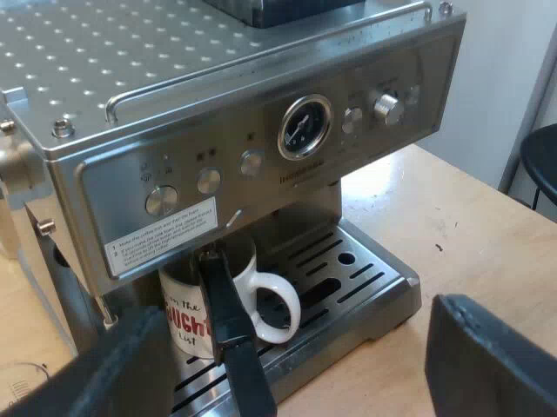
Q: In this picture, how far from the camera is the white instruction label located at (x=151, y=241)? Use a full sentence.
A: The white instruction label located at (x=151, y=241) sits 30.1 centimetres from the camera.
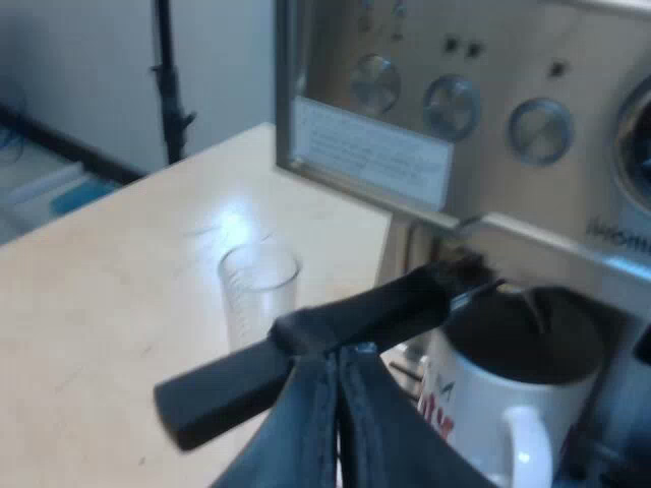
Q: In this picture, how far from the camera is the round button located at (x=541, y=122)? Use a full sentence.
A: The round button located at (x=541, y=122) sits 19.1 centimetres from the camera.
